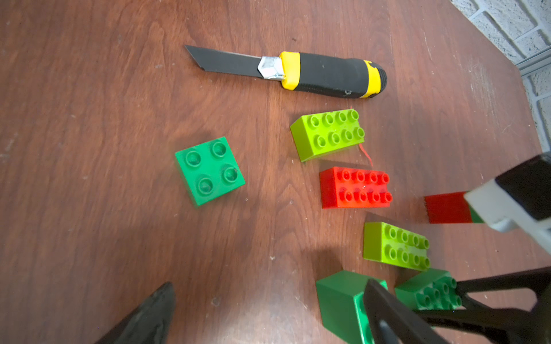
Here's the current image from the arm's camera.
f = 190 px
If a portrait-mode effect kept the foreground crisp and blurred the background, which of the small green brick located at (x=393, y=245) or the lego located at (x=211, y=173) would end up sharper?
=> The lego.
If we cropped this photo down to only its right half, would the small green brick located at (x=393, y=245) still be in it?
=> Yes.
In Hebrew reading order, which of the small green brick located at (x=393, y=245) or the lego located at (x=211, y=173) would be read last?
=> The lego.
